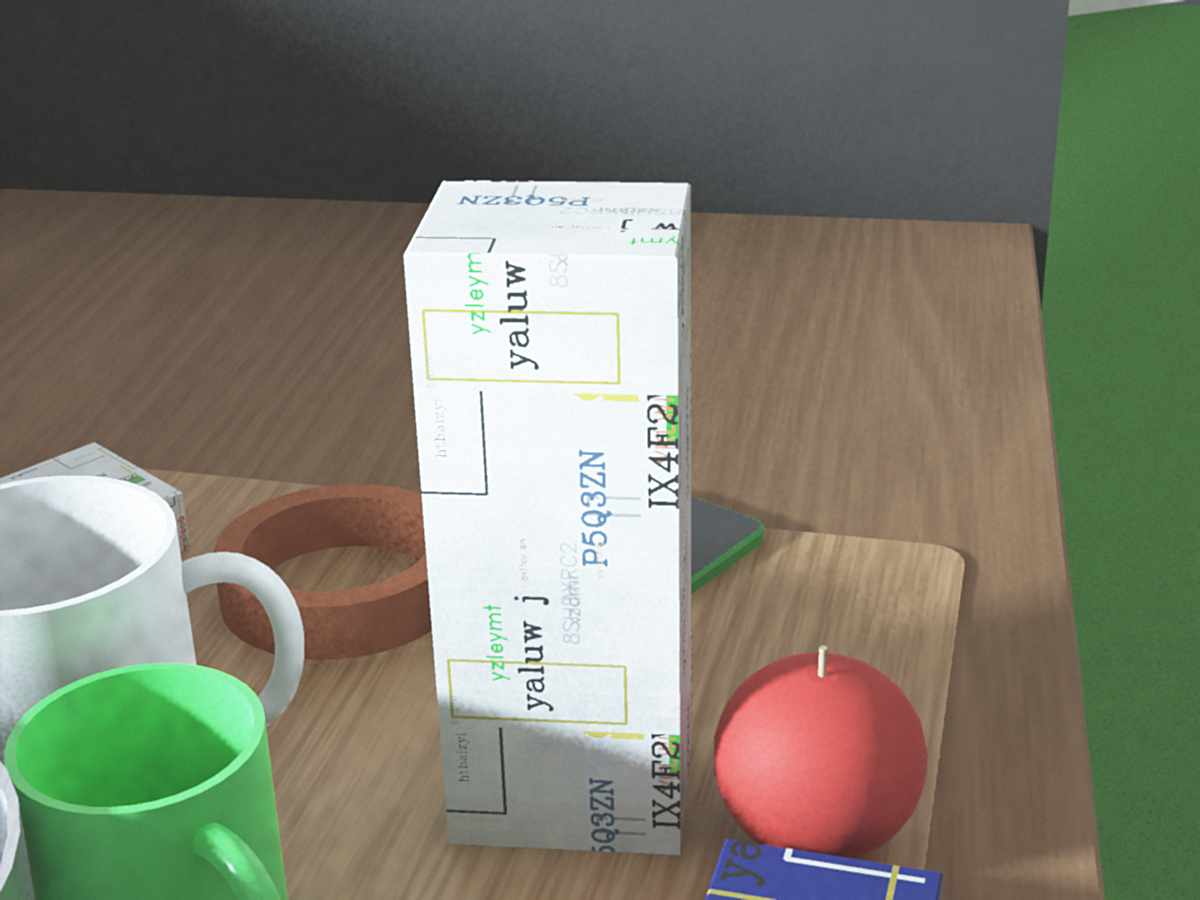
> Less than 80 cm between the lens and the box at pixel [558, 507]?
yes
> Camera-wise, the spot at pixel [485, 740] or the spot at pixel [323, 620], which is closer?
From the camera's viewpoint, the closer of the spot at pixel [485, 740] and the spot at pixel [323, 620] is the spot at pixel [485, 740].
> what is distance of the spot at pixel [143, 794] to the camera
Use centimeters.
The spot at pixel [143, 794] lies at roughly 59.3 cm from the camera.
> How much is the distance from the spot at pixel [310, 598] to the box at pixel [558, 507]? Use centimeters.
From the spot at pixel [310, 598] to the box at pixel [558, 507] it is 19.2 cm.
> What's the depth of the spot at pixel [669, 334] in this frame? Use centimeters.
From the lens, the spot at pixel [669, 334] is about 53.6 cm away.
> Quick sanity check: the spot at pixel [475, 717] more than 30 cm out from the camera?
yes
